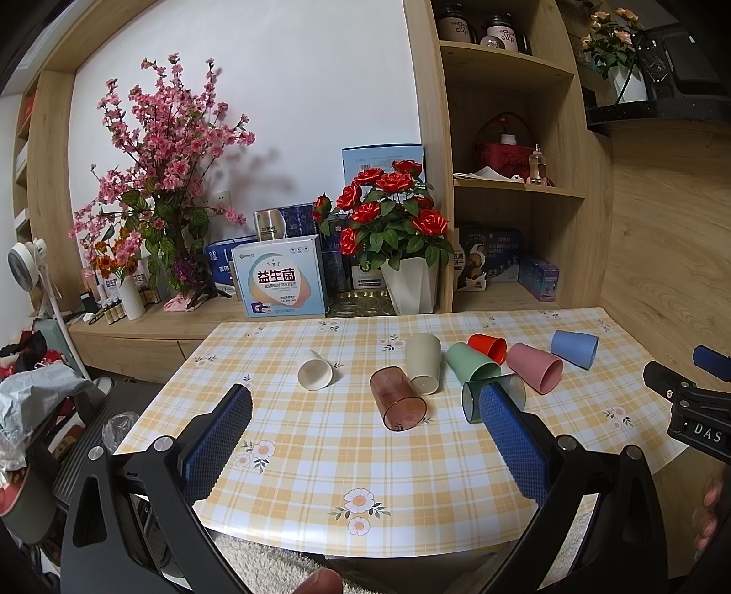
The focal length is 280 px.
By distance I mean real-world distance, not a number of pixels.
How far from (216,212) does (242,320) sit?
0.441 meters

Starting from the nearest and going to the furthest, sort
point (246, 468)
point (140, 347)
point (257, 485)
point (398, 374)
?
point (257, 485), point (246, 468), point (398, 374), point (140, 347)

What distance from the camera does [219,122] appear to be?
0.869m

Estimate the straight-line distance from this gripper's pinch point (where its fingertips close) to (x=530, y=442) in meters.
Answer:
0.082

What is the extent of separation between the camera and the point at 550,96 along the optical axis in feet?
1.831

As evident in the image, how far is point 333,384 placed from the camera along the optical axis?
522mm

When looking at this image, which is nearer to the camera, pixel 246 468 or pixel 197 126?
pixel 246 468

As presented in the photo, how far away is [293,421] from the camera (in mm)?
436

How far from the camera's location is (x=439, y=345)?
52.2cm

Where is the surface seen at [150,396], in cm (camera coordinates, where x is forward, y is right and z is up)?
(77.5, -78.4, -34.1)

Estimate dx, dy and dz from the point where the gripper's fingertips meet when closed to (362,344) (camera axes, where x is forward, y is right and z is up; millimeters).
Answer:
(513, -1, -59)

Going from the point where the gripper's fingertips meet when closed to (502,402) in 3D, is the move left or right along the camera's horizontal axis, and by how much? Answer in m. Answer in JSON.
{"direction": "right", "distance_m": 0.052}

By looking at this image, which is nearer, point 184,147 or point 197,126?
point 184,147

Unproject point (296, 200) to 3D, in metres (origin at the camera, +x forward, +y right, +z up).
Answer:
(1.003, -0.257, 0.394)

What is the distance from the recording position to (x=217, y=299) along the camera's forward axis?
1062 millimetres

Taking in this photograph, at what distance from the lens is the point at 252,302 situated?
33.99 inches

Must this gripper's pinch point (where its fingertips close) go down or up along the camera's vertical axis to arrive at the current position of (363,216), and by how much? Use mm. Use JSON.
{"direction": "up", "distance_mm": 223}

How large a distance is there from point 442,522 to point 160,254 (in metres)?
1.251

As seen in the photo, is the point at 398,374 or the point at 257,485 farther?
the point at 398,374

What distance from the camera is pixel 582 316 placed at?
2.133ft

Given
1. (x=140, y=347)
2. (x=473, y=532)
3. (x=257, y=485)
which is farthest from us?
(x=140, y=347)

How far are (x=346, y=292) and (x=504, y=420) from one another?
919 mm

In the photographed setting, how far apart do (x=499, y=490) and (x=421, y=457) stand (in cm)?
12.4

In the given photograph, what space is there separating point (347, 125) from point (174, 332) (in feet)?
3.179

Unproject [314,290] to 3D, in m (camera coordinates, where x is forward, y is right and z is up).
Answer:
(0.837, -0.149, 0.039)

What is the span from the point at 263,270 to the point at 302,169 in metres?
0.429

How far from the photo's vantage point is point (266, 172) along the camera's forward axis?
96.1cm
